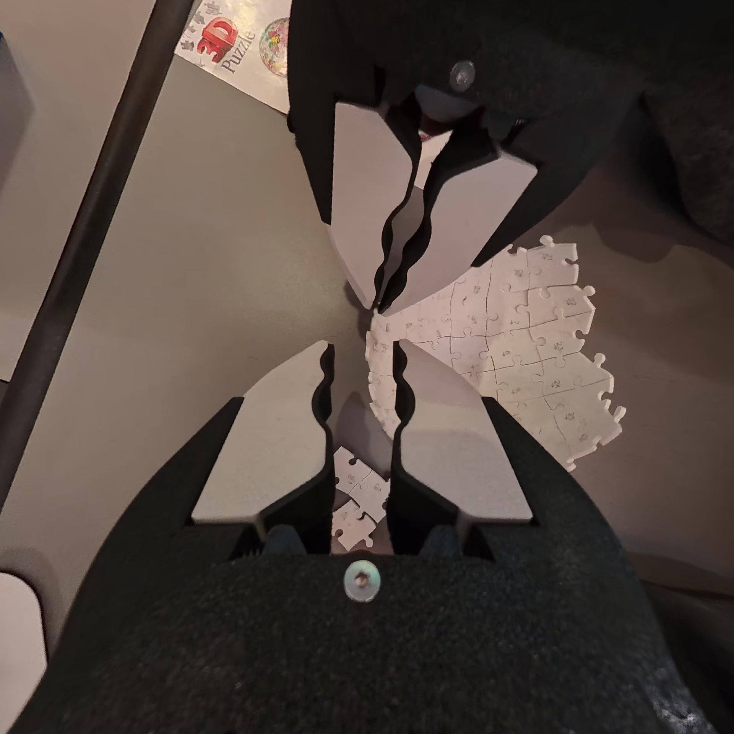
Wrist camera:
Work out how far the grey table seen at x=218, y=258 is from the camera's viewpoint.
22.0 cm
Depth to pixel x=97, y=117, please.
21.6 cm
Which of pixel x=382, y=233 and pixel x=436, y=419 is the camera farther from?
pixel x=382, y=233
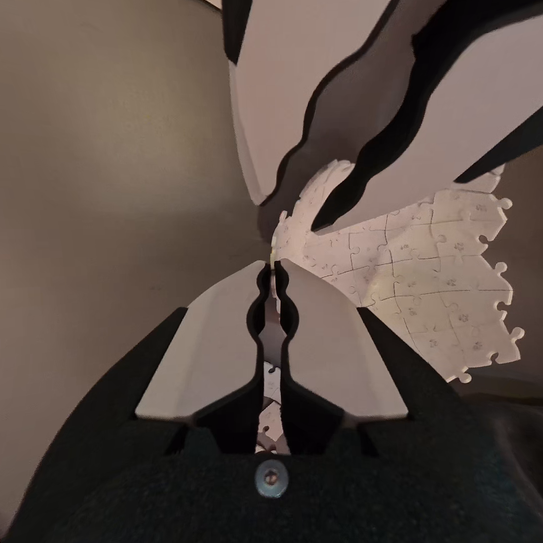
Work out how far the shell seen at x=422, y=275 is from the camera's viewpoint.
18.5 cm
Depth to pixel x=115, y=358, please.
19.0 cm
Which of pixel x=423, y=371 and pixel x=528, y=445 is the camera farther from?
pixel x=528, y=445
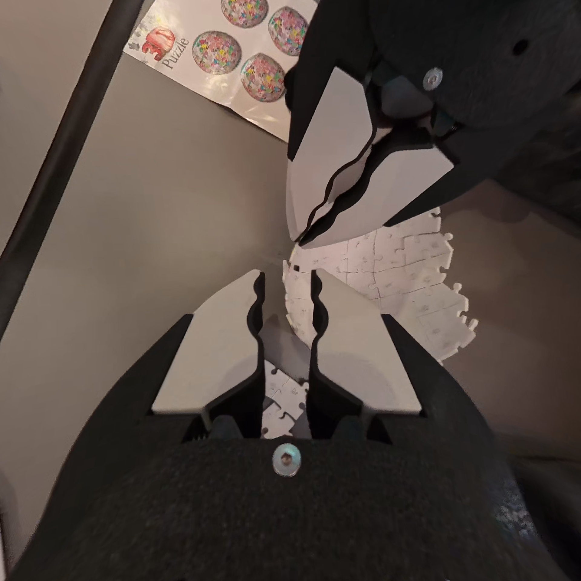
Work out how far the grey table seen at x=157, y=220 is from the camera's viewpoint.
21.5 cm
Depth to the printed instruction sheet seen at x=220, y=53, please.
23.4 cm
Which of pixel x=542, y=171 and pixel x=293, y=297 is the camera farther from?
pixel x=542, y=171
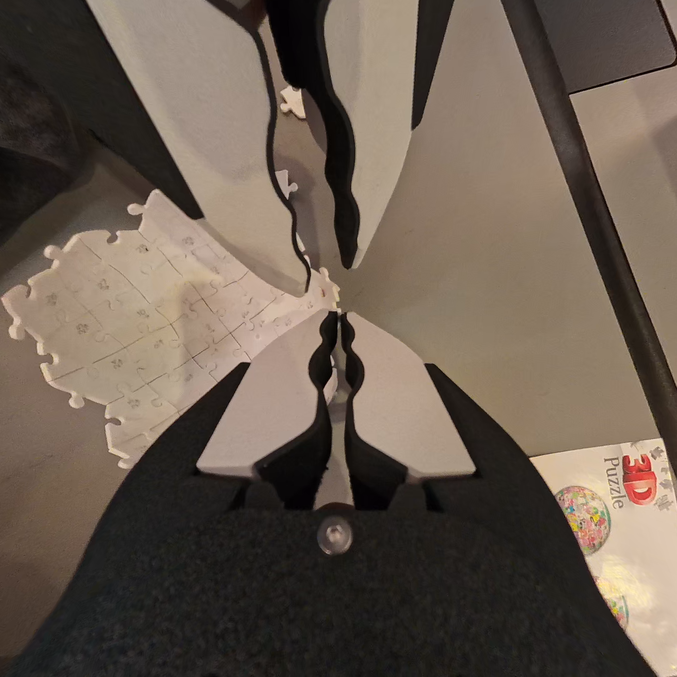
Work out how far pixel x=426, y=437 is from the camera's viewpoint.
7.1 cm
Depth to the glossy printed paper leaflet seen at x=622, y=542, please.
19.1 cm
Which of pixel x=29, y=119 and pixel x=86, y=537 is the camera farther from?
pixel x=86, y=537
